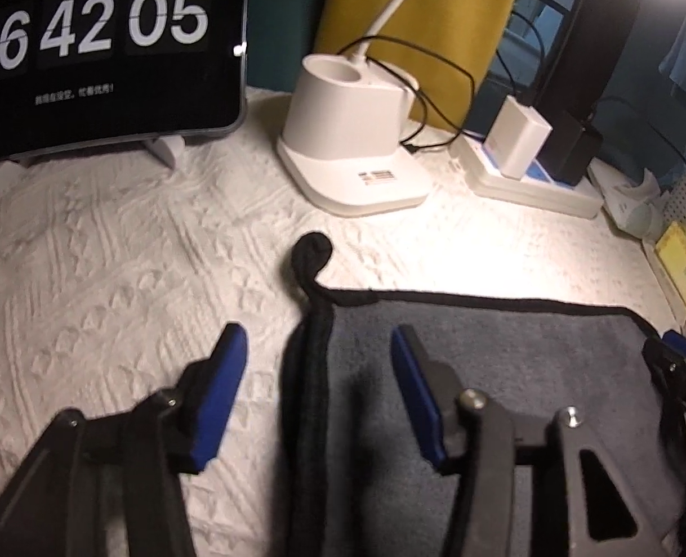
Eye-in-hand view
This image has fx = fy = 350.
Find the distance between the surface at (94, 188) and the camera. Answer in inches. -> 6.7
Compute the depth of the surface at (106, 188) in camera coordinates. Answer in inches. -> 6.8
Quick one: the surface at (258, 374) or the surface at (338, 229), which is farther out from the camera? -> surface at (338, 229)
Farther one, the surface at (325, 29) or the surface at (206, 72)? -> surface at (325, 29)
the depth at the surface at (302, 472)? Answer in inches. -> 4.1
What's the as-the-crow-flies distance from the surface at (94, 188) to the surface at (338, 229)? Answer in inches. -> 6.2
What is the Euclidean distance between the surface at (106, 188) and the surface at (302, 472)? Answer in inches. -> 7.6
